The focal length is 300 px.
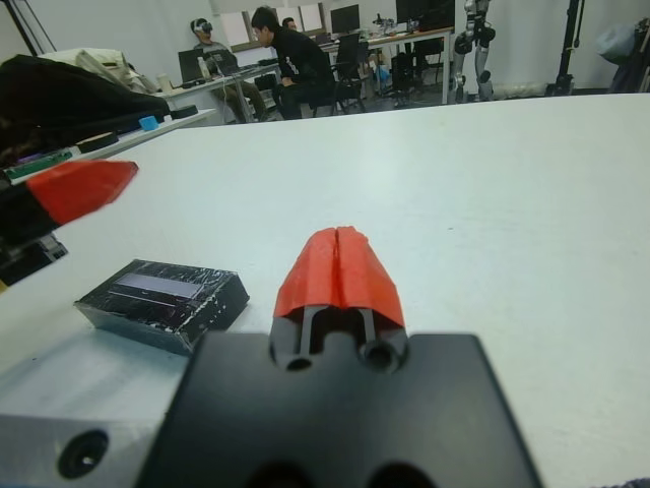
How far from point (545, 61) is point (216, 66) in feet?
9.771

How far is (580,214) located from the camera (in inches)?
9.27

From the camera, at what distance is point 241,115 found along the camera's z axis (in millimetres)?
3238

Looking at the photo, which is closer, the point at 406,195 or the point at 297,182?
the point at 406,195

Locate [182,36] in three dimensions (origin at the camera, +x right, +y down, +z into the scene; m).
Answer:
(-1.544, -2.298, 3.028)

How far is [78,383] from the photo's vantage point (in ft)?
0.606

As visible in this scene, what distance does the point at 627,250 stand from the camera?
193mm

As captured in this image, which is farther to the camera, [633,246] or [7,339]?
[7,339]

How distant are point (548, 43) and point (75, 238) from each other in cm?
358.0

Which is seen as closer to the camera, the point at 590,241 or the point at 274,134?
the point at 590,241

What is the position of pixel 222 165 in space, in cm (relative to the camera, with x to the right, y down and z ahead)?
(-20.2, -17.7, 54.7)

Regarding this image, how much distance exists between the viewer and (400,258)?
229mm

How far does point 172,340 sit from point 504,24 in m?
3.628

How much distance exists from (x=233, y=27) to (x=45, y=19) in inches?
76.66

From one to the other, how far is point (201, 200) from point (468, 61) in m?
3.209

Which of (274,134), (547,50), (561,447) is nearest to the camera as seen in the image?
(561,447)

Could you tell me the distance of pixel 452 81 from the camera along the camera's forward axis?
292.4cm

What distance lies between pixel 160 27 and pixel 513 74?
11.003 ft

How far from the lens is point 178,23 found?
117.18 inches

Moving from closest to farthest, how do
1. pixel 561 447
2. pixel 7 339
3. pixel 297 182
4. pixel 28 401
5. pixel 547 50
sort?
pixel 561 447, pixel 28 401, pixel 7 339, pixel 297 182, pixel 547 50

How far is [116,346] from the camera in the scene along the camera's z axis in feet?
0.676

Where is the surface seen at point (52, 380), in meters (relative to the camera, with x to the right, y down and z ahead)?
(-0.182, 0.075, 0.190)

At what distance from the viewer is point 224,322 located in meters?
0.200
